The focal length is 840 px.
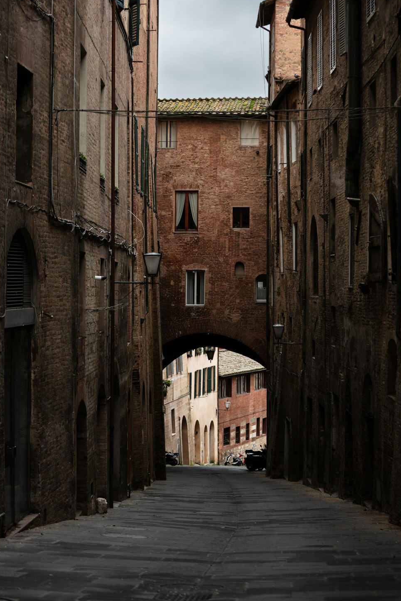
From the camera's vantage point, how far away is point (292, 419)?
84.4 ft

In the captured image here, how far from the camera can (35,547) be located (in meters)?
9.06

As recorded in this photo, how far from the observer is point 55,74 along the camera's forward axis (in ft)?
39.3

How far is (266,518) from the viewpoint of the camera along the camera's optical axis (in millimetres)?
14986

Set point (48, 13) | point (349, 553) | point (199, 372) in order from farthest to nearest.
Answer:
point (199, 372)
point (48, 13)
point (349, 553)

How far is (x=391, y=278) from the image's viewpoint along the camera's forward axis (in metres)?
13.5

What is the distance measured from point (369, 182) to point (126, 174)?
7.70 metres

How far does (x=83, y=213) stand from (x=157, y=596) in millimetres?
8529

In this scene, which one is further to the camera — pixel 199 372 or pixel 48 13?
pixel 199 372

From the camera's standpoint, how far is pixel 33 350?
1107 cm

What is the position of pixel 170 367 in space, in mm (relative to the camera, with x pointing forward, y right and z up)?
(41010, -1444, -3251)

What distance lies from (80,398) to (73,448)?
42.5 inches

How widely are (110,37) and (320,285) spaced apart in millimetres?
8005

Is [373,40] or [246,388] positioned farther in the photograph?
[246,388]

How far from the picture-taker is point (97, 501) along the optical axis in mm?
15410

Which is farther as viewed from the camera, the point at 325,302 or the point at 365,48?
the point at 325,302

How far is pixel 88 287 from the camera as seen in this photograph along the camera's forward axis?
1527 cm

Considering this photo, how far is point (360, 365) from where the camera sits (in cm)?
1613

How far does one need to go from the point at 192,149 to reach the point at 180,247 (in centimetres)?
386

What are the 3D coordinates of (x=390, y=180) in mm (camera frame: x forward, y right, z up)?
(13570, 3066, 1940)

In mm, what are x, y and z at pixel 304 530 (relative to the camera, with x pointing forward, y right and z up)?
(12437, 1534, -3398)

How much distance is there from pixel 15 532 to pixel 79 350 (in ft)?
14.8

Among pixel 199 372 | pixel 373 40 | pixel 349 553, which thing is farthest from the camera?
pixel 199 372
